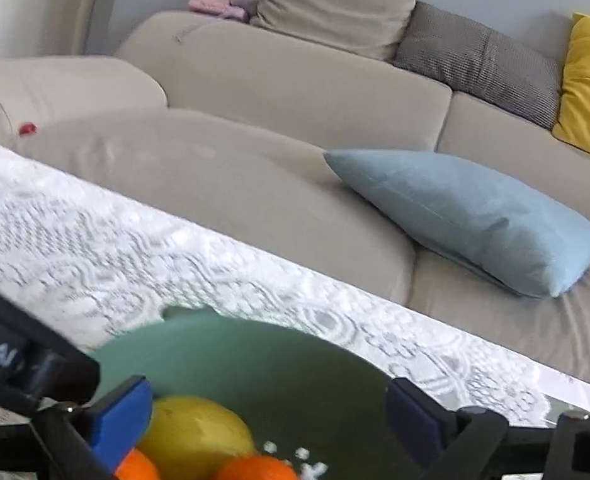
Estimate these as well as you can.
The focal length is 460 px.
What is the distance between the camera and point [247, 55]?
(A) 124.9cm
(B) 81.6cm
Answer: A
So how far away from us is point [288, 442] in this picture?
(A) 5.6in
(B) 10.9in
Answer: B
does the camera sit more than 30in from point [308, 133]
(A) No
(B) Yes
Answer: B
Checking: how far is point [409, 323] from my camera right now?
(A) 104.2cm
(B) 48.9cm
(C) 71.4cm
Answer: B
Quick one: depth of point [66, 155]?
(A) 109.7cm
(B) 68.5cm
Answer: B
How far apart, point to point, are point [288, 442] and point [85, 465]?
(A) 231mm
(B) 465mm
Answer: A
